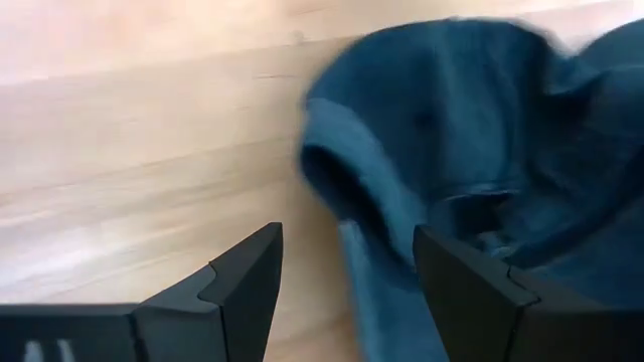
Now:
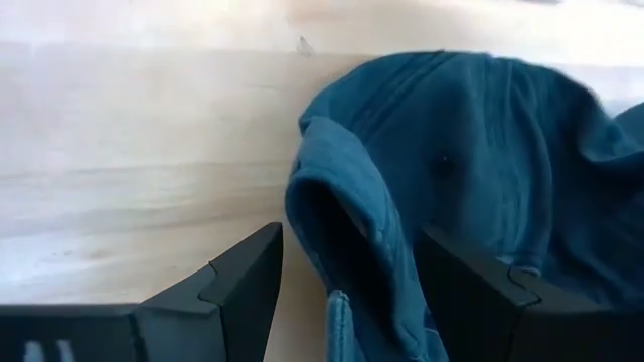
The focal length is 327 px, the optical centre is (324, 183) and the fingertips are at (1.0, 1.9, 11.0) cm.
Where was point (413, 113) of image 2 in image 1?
[396, 78]
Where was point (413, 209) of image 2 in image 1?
[406, 157]
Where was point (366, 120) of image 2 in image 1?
[359, 90]
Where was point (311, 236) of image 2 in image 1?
[318, 186]
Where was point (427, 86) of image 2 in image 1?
[406, 54]
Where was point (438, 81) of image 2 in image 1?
[412, 49]
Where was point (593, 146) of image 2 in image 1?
[552, 80]
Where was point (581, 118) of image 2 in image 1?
[540, 58]
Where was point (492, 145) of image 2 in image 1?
[464, 94]
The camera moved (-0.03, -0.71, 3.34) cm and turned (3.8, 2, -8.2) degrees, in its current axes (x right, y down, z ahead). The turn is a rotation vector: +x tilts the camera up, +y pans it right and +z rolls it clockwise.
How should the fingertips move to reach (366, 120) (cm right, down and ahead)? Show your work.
Match in image 1: (359, 90)
Lens distortion: small
Without the rotation = (359, 90) rotated by (-3.8, -2, 8.2) degrees = (358, 118)
Disparity in x = 358 - 366 = -8 px, too small to triangulate
Depth by eye ~ 15.0 cm
Right of the camera = (x - centre x) * depth / focal length = (366 - 324) * 15.0 / 327 = 1.9 cm
Down from the camera = (y - centre y) * depth / focal length = (120 - 183) * 15.0 / 327 = -2.9 cm
From the fingertips = (right, down, depth) - fingertips = (1.9, -2.9, 15.0) - (1.0, 1.9, 11.0) = (0.9, -4.8, 4.0) cm
Would closing now pinch that exact spot? no
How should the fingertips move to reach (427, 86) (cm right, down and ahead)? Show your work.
Match in image 1: (406, 54)
Lens distortion: small
Without the rotation = (406, 54) rotated by (-3.8, -2, 8.2) degrees = (408, 91)
Disparity in x = 408 - 427 = -19 px
Pixels from centre = 408 - 324 = 84 px
Depth = (focal length * move right - pixels from centre * move ahead) / disparity = (327 * (-0.03) - 84 * 3.34) / (-19) = (-9.81 - 280.56) / (-19) = -290.37 / (-19) = 15.3 cm
Right of the camera = (x - centre x) * depth / focal length = (427 - 324) * 15.3 / 327 = 4.8 cm
Down from the camera = (y - centre y) * depth / focal length = (86 - 183) * 15.3 / 327 = -4.5 cm
From the fingertips = (right, down, depth) - fingertips = (4.8, -4.5, 15.3) - (1.0, 1.9, 11.0) = (3.8, -6.4, 4.3) cm
Would closing now pinch that exact spot? no
